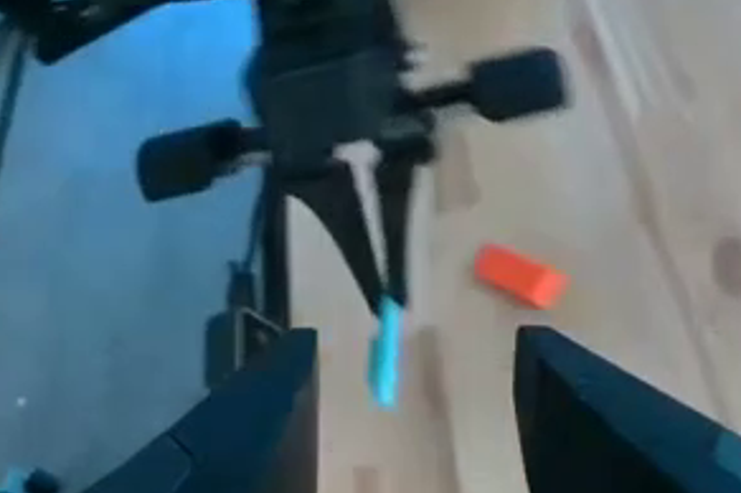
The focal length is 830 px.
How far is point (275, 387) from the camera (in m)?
0.09
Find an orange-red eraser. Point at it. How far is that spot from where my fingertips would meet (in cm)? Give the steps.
Where the fingertips would meet: at (429, 362), depth ≈ 10.9 cm
Orange-red eraser: at (503, 268), depth ≈ 45.9 cm
Forward = object depth − fingertip depth = 45.9 − 10.9 = 35.0 cm
Right of the fingertips ≈ 7.5 cm
Down from the fingertips ≈ 0.7 cm
Total distance = √(forward² + right² + down²) = √(35.0² + 7.5² + 0.7²) = 35.8 cm
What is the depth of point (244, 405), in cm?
8.0
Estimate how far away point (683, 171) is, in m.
0.44
